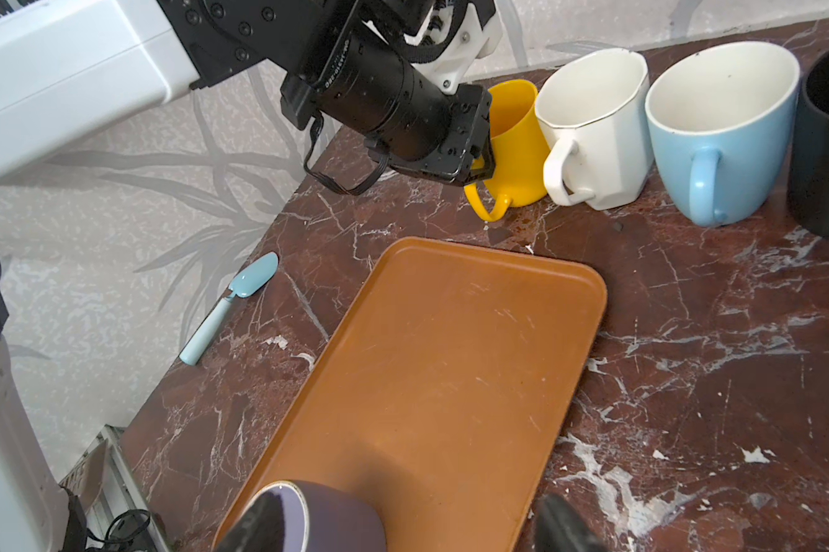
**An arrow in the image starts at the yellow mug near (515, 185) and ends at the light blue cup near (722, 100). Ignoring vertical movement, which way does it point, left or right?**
right

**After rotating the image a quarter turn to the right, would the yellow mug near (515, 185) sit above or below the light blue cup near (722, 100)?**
above

